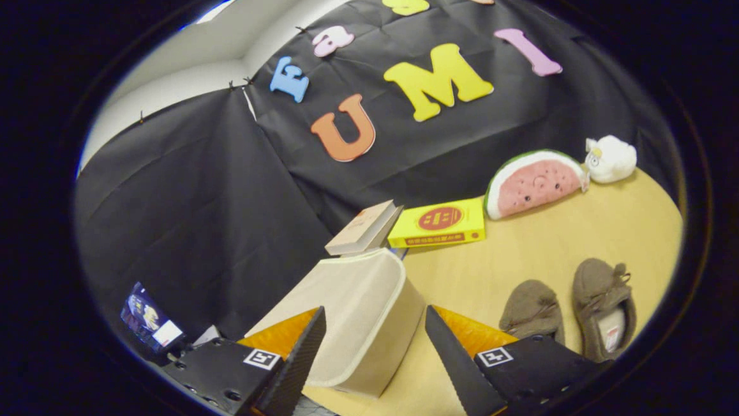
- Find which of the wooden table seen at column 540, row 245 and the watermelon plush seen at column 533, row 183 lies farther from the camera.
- the watermelon plush
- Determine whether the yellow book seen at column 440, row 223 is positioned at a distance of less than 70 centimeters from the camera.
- yes
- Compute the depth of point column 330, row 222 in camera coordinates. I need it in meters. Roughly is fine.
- 1.17 meters
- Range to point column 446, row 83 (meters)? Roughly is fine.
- 0.61 meters
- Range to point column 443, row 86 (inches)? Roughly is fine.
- 24 inches
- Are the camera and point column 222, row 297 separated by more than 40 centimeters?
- yes
